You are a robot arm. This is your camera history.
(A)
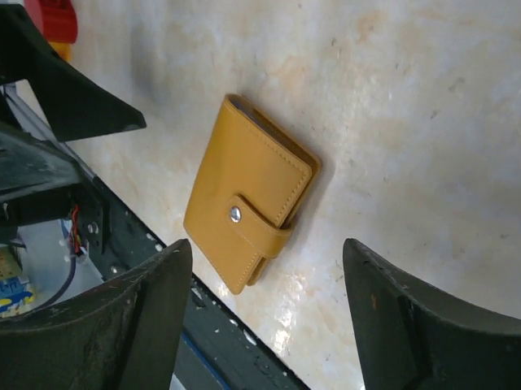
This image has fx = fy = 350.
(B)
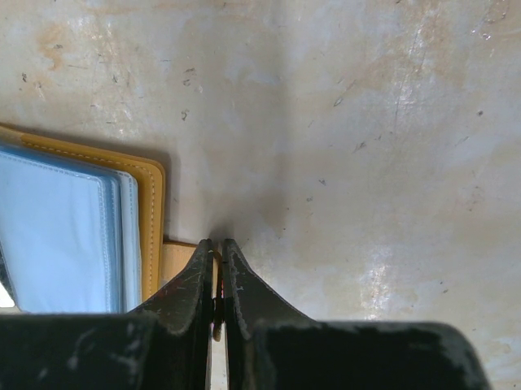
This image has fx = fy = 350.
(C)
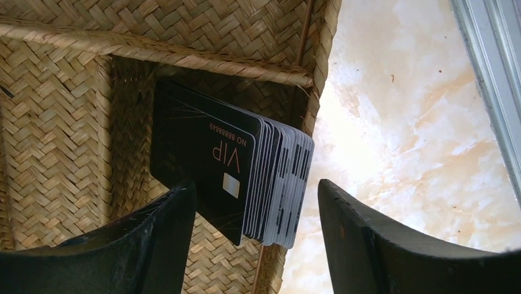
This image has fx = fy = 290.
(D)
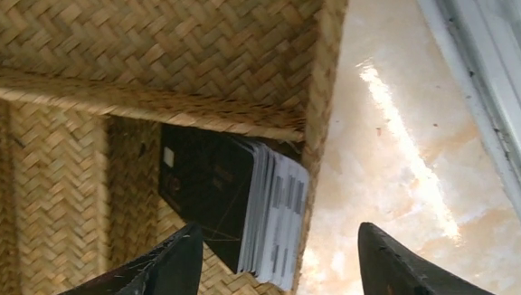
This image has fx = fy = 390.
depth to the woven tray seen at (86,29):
20.9 cm
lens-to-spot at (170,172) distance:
21.0 cm
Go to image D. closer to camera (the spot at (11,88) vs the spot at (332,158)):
the spot at (11,88)
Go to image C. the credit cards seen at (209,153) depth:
12.8 cm
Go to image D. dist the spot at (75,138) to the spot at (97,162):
1.7 cm
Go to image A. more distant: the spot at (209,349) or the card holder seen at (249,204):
the spot at (209,349)
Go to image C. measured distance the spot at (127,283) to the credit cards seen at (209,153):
6.5 cm
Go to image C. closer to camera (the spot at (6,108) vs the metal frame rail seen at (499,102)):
the spot at (6,108)
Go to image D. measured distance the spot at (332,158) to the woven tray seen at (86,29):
14.2 cm
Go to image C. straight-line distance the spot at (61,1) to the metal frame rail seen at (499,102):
27.8 cm
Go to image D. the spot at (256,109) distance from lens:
18.7 cm
